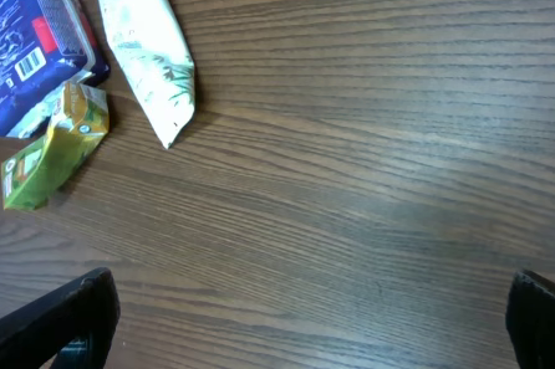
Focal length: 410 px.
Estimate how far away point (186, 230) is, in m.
0.37
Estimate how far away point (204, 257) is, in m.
0.37
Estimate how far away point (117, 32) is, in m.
0.36
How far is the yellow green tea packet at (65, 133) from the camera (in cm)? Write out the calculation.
Real size ≈ 14.2 cm
Opposite edges: (8, 208), (100, 90)
Size in the image = √((100 − 8)² + (208 − 90)²) = 150 px
Depth = focal length × real size / size in the image = 410 × 14.2 / 150 = 38.8 cm
